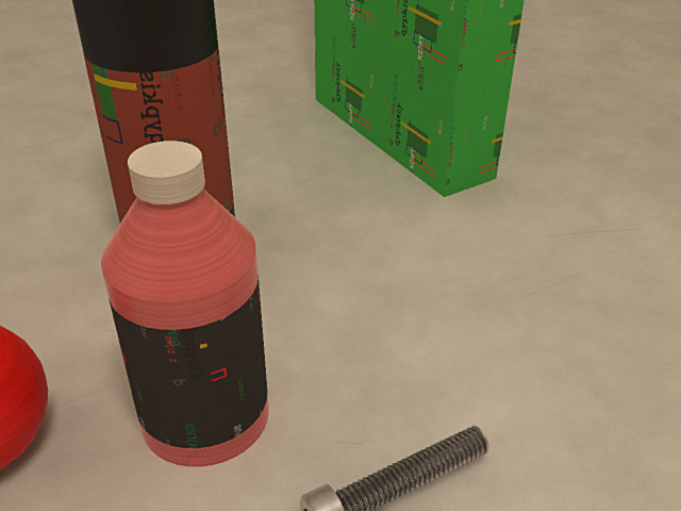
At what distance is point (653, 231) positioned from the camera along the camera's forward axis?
0.55m

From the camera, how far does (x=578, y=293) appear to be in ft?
1.61

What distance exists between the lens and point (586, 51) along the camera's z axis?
0.83 meters

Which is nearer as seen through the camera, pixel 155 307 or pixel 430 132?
pixel 155 307

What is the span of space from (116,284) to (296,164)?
0.32m

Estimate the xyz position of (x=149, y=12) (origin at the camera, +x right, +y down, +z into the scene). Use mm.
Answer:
(-99, -126, 385)

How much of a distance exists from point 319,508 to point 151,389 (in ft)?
0.31

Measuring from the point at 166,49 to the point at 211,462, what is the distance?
0.718ft

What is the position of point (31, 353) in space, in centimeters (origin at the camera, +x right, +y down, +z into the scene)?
(-15.3, 4.9, 37.2)

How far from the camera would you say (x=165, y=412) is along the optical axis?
0.36m

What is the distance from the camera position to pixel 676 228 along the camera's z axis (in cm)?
55.2

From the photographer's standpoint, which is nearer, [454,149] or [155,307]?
[155,307]

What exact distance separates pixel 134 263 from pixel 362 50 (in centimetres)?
36.5

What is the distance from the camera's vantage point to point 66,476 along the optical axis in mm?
376

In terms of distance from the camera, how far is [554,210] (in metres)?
0.57

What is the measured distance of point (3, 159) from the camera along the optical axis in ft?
2.05

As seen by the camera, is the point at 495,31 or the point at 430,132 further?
the point at 430,132
